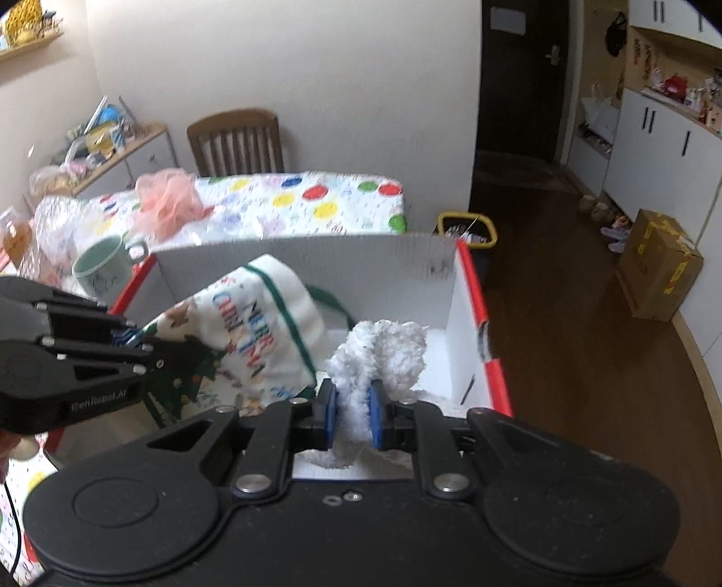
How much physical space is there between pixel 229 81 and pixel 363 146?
23.57 inches

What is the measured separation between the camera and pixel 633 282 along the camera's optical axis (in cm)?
121.7

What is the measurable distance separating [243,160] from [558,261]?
5.221 ft

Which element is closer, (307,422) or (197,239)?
(307,422)

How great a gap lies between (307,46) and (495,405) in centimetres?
125.1

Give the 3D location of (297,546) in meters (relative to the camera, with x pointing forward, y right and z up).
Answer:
(0.041, -0.008, -0.036)

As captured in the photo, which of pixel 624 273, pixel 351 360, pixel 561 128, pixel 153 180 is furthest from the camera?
pixel 561 128

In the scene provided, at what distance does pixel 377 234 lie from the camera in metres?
0.25

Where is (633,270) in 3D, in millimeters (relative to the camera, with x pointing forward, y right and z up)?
(1210, 1365, 181)

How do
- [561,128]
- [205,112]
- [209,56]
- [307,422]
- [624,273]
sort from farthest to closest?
[561,128] → [624,273] → [205,112] → [209,56] → [307,422]

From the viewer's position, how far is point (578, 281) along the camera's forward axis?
1400 mm

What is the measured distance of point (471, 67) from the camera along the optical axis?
2.959 ft

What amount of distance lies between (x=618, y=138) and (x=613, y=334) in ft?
4.49

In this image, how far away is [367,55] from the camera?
923 millimetres

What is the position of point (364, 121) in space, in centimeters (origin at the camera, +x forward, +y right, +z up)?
(111.2, 4.0, 68.9)

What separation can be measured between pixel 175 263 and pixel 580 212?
95.44 inches

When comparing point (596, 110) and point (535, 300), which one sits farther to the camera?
point (596, 110)

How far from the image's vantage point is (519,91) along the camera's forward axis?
2063 millimetres

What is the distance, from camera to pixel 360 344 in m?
0.15

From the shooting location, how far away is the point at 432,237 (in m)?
0.25

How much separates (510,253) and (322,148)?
1047 mm

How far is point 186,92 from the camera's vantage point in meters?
1.04

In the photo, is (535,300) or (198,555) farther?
(535,300)
